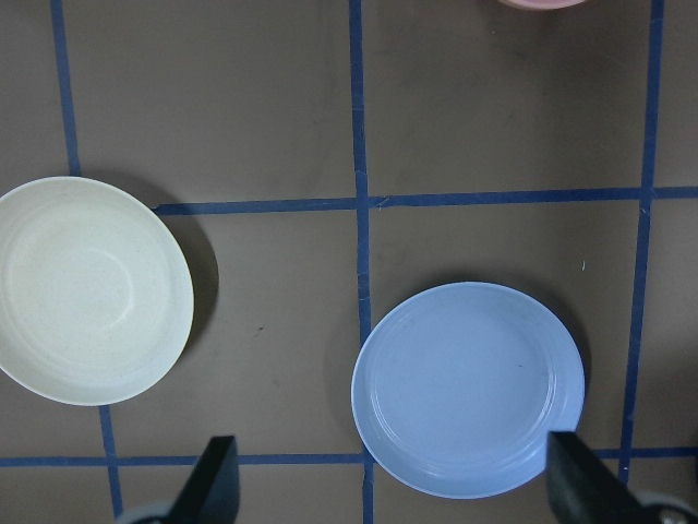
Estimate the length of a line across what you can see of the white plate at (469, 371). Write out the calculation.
Real size ≈ 20.1 cm
Edges: (398, 478), (534, 300)
Size in the image = sqrt((534 - 398)^2 + (478 - 300)^2) = 224 px
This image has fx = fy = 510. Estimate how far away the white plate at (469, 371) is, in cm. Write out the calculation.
Depth = focal length * real size / size in the image = 510 * 20.1 / 224 = 45.8 cm
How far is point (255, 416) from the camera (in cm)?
47.5
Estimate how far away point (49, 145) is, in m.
0.436
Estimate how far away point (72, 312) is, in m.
0.457
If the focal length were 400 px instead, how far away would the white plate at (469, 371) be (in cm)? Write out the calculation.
Depth = focal length * real size / size in the image = 400 * 20.1 / 224 = 35.9 cm
